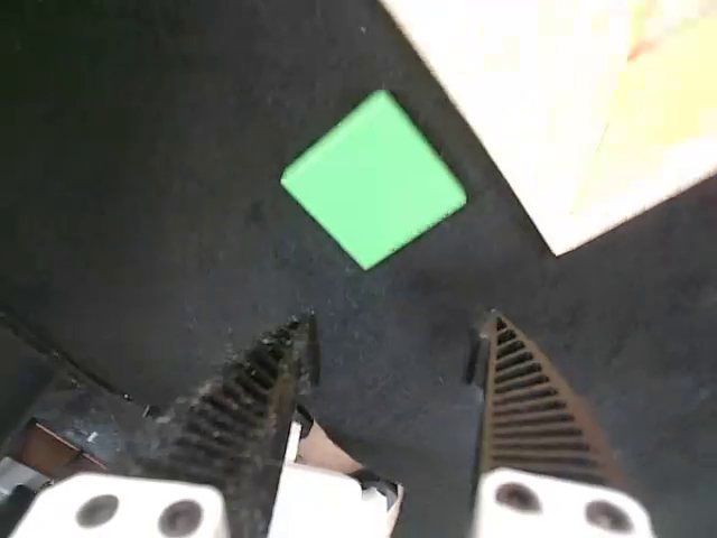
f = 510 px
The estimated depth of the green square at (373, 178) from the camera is 13.3 centimeters.
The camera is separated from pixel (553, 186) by 13.7 centimeters.
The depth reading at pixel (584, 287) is 15.9 centimeters.
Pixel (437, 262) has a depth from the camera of 15.7 centimeters.
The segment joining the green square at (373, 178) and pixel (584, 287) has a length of 7.8 centimeters.
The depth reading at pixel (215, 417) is 9.3 centimeters.
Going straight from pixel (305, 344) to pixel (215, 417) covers 3.0 centimeters.
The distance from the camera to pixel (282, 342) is 11.6 centimeters.
